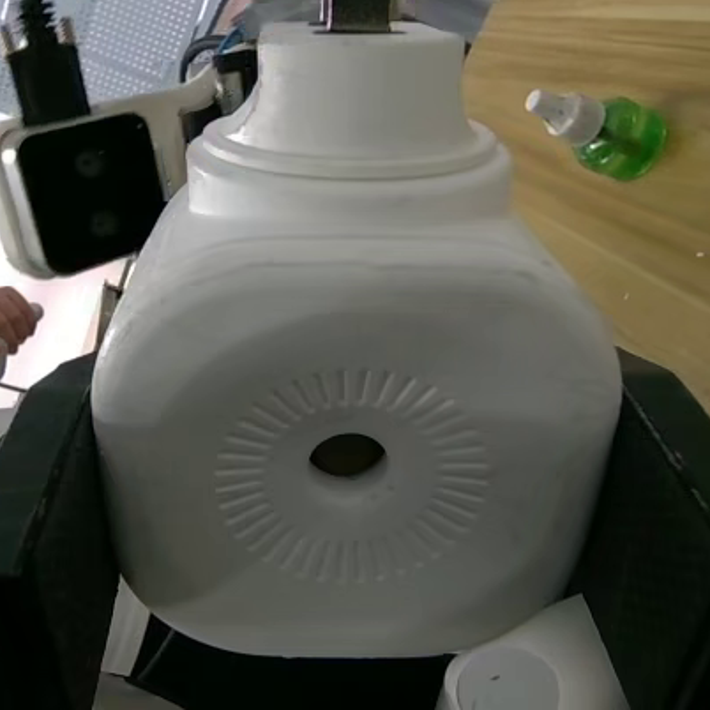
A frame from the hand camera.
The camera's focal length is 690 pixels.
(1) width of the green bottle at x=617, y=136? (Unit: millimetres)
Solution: 38 mm
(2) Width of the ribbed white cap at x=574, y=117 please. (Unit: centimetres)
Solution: 2.5 cm
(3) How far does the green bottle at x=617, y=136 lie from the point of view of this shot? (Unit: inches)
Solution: 15.8 in
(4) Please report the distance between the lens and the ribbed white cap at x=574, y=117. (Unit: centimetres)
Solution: 39.3 cm
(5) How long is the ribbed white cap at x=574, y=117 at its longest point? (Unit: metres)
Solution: 0.045 m
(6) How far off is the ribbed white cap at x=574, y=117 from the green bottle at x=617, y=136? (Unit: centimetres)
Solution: 3.1 cm
